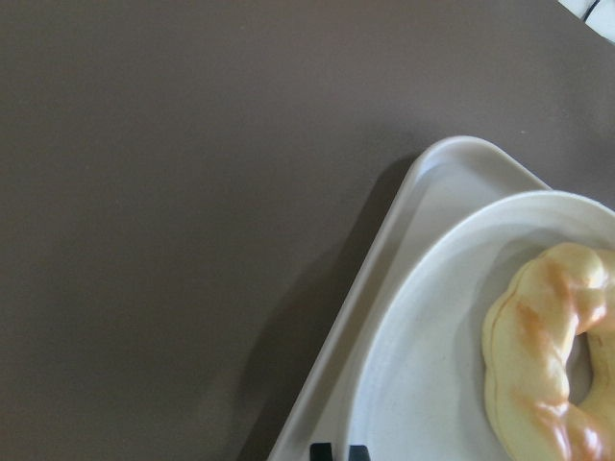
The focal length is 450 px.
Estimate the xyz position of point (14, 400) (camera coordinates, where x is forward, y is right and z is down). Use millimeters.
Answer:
(143, -94, 54)

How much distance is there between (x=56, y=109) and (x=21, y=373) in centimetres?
9.1

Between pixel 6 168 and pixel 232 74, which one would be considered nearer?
pixel 6 168

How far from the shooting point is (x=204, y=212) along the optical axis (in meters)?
0.17

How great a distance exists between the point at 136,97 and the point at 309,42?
3.15 inches

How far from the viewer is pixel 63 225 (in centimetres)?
15.5

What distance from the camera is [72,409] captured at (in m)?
0.15

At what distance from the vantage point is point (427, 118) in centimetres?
21.7

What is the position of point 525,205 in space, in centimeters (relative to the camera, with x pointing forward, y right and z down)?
(21.7, 10.6, -1.4)

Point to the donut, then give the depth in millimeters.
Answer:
[553,365], 184 millimeters

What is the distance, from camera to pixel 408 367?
18.8 cm

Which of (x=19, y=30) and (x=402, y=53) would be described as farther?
(x=402, y=53)

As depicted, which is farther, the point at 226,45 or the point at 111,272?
the point at 226,45

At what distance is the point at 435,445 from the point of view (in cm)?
18.6

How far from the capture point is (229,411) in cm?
16.6

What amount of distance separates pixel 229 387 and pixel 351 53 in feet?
0.51

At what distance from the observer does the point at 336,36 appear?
20.6 centimetres

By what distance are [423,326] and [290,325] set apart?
0.06 meters
